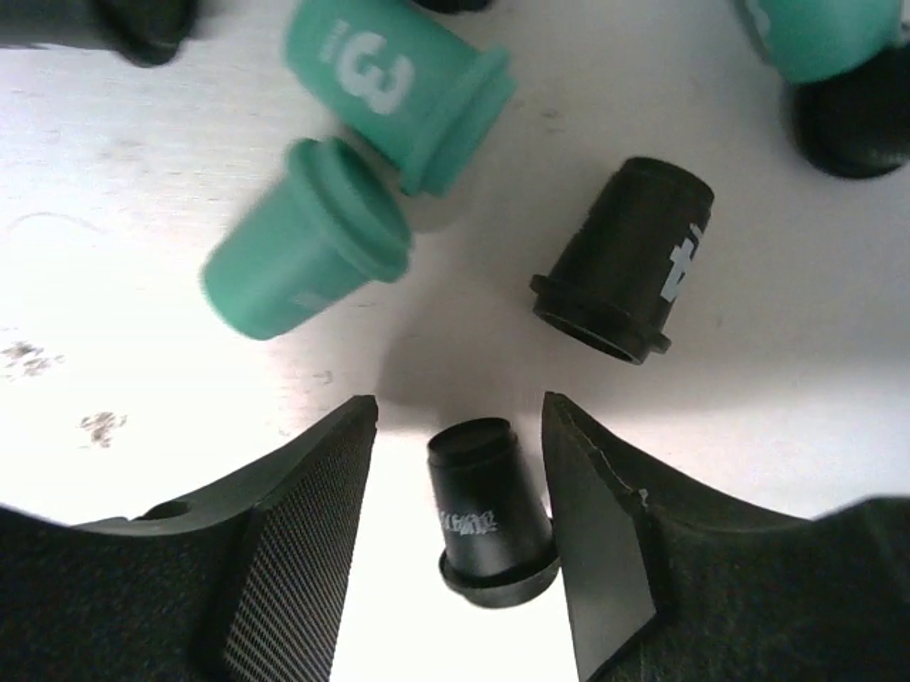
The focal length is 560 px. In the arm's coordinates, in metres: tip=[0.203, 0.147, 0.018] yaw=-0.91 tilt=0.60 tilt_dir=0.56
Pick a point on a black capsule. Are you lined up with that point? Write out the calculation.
Black capsule: at (489, 512)
Spot straight below the gripper: (436, 394)
Gap right in the image ≈ 0.012 m
Gap up in the image ≈ -0.018 m
Image right, in the arm's axes = (cos(yaw), sin(yaw)) = (cos(-0.91), sin(-0.91)) = (0.614, -0.790)
Image up, in the arm's axes = (-sin(yaw), cos(yaw)) = (0.790, 0.614)
Move = gap right · image right + gap up · image up = 0.012 · (0.614, -0.790) + (-0.018) · (0.790, 0.614) = (-0.007, -0.021) m
Target = tip + move = (0.203, 0.147) + (-0.007, -0.021) = (0.196, 0.126) m
Length of the move = √((-0.007)² + (-0.021)²) = 0.022 m
Lined up (within 0.02 m)? 0.022 ≥ 0.02, so no
